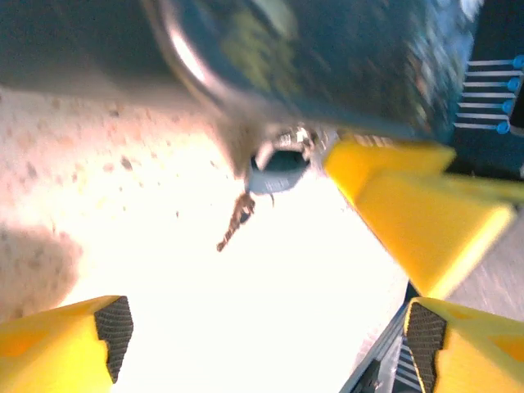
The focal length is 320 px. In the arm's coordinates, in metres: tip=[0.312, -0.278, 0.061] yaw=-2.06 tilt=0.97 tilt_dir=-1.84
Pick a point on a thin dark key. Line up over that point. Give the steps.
Thin dark key: at (237, 219)
Spot straight below the gripper: (158, 263)
Gap right in the picture ≈ 0.046 m
Gap up in the picture ≈ 0.004 m
Picture right, in the arm's axes = (cos(yaw), sin(yaw)) = (cos(-2.06), sin(-2.06)) = (-0.470, -0.883)
Picture up, in the arm's axes = (-sin(yaw), cos(yaw)) = (0.883, -0.470)
Move = gap right × picture right + gap up × picture up = 0.046 × (-0.470, -0.883) + 0.004 × (0.883, -0.470) = (-0.018, -0.042) m
Target = tip + move = (0.312, -0.278) + (-0.018, -0.042) = (0.294, -0.320) m
Length of the move = √((-0.018)² + (-0.042)²) = 0.046 m
Lined up before the move (within 0.02 m)? 0.046 ≥ 0.02, so no
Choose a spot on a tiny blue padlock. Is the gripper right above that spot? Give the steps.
Tiny blue padlock: at (278, 164)
Spot straight below the gripper: (158, 263)
Gap right in the picture ≈ 0.051 m
Gap up in the picture ≈ 0.033 m
Picture right, in the arm's axes = (cos(yaw), sin(yaw)) = (cos(-2.06), sin(-2.06)) = (-0.470, -0.883)
Picture up, in the arm's axes = (-sin(yaw), cos(yaw)) = (0.883, -0.470)
Move = gap right × picture right + gap up × picture up = 0.051 × (-0.470, -0.883) + 0.033 × (0.883, -0.470) = (0.005, -0.061) m
Target = tip + move = (0.312, -0.278) + (0.005, -0.061) = (0.317, -0.339) m
Length of the move = √(0.005² + (-0.061)²) = 0.061 m
Lined up (within 0.02 m)? 0.061 ≥ 0.02, so no
